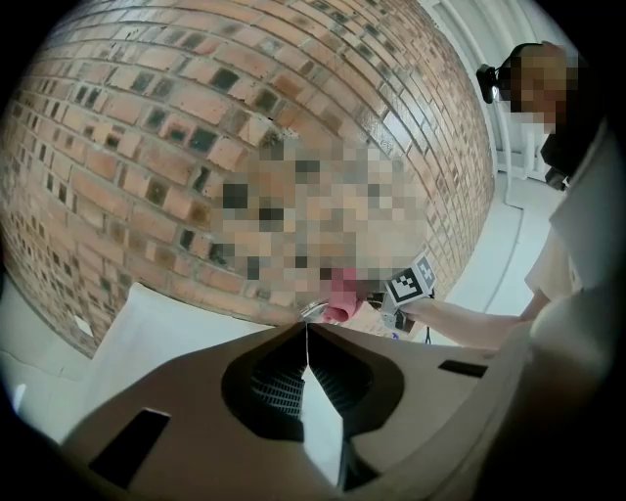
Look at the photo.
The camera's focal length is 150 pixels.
20 cm — is pixel (237, 342) closer than that to the camera? (Y/N)
Answer: Y
60 cm — is pixel (201, 241) closer than that to the camera? (Y/N)
Answer: Y
30 cm — is pixel (272, 317) closer than that to the camera? (Y/N)
Answer: N
50 cm — is pixel (377, 127) closer than that to the camera? (Y/N)
Answer: Y
88 cm — is pixel (251, 328) closer than that to the camera? (Y/N)
Answer: Y
17 cm — is pixel (195, 187) closer than that to the camera? (Y/N)
Answer: N
What's the distance to pixel (281, 186) from the camera position?
Answer: About 26.9 cm
Quick check: how far is pixel (377, 127) from pixel (251, 328)?
Answer: About 61.6 cm
